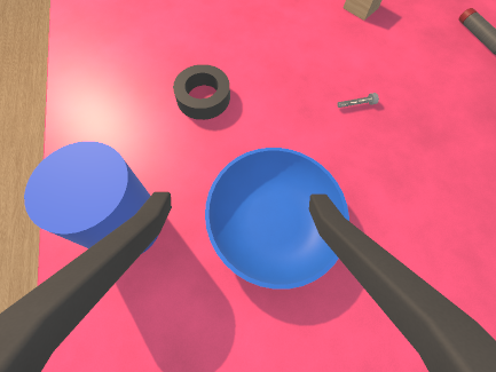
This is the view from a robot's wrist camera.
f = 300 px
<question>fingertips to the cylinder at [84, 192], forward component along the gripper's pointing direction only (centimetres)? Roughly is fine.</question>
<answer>Only counting the approach direction, the cylinder at [84, 192] is forward of the fingertip plane by 2 centimetres.</answer>
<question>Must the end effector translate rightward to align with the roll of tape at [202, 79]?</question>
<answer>no</answer>
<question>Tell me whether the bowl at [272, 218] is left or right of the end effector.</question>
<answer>The bowl at [272, 218] is positioned to the gripper's right.</answer>
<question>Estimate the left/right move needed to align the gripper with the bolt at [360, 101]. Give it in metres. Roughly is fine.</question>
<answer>The lateral offset of the bolt at [360, 101] from the gripper fingertips is 0.12 metres to the right.</answer>
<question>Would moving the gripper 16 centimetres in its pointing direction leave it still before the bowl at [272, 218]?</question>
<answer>no</answer>
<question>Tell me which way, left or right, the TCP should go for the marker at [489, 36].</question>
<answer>With the gripper as reference, the marker at [489, 36] sits to the right.</answer>
